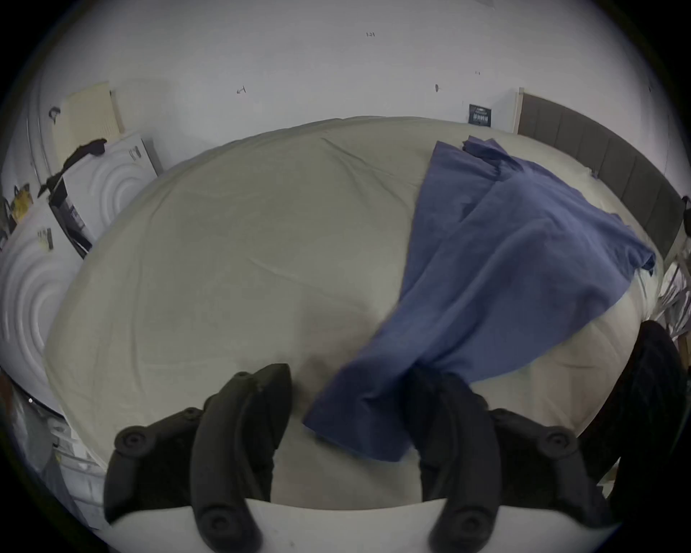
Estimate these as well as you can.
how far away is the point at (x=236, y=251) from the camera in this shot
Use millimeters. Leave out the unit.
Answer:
174
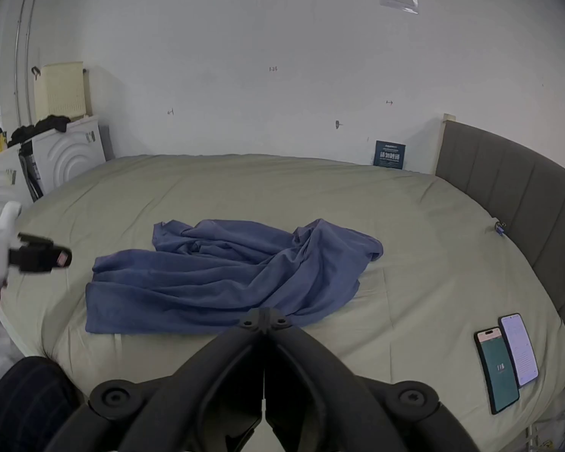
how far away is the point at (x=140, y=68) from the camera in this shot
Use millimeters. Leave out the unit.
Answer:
910
